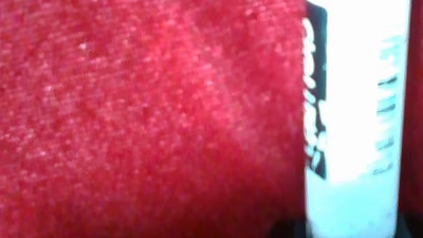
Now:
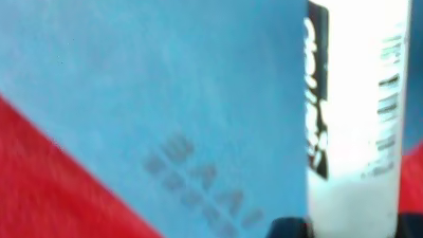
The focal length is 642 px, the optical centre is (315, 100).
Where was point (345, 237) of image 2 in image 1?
moved
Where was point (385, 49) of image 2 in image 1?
moved
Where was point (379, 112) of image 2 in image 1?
moved
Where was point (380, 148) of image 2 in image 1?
moved
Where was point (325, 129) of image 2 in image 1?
moved
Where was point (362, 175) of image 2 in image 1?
moved
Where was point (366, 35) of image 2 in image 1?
moved
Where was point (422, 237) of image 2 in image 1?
on the gripper
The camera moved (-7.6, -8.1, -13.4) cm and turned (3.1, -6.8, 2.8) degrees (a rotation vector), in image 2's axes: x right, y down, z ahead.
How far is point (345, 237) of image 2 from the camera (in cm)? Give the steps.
Same point in image 1: it moved, so can't triangulate
Depth by eye ≈ 10.3 cm
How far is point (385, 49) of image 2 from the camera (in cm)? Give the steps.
Same point in image 1: it moved, so can't triangulate
Depth by eye ≈ 9.0 cm
